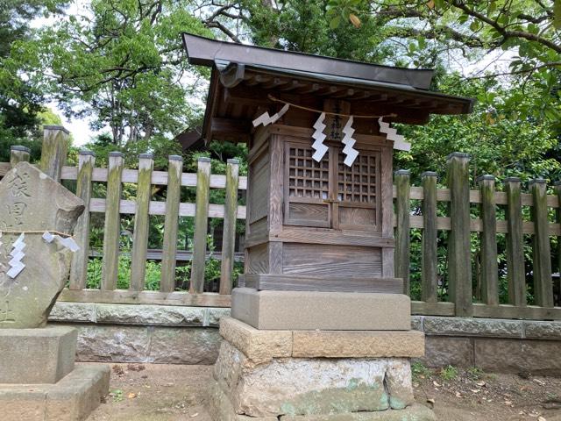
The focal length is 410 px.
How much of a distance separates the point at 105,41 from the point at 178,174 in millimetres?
7366

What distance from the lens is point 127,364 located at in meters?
4.68

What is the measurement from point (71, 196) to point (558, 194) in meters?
5.76

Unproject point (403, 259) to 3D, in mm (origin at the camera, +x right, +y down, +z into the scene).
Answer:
(1496, 591, 4938)

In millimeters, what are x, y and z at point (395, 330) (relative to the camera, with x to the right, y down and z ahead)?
(916, 951, 3230)

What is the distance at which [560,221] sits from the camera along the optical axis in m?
5.28

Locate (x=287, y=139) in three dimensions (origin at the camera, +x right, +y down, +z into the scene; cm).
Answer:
(6, -61, 350)

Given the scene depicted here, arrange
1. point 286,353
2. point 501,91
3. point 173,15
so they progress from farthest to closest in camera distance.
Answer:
point 173,15 > point 501,91 > point 286,353

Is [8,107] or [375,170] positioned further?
[8,107]

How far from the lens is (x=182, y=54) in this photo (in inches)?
419

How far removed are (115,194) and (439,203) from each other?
469 cm

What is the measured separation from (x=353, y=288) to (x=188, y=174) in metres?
2.62

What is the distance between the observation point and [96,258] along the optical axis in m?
6.59

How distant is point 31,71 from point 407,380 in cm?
1085

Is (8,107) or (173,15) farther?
(8,107)

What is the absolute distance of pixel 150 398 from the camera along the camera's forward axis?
12.6ft

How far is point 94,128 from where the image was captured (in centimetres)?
1437

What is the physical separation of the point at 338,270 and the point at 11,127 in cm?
1239

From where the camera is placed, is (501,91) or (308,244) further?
(501,91)

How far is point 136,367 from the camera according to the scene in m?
4.59

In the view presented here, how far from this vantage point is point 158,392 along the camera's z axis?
4.02 m

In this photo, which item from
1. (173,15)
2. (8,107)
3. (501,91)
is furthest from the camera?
(8,107)

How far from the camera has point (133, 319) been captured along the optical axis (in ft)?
15.4
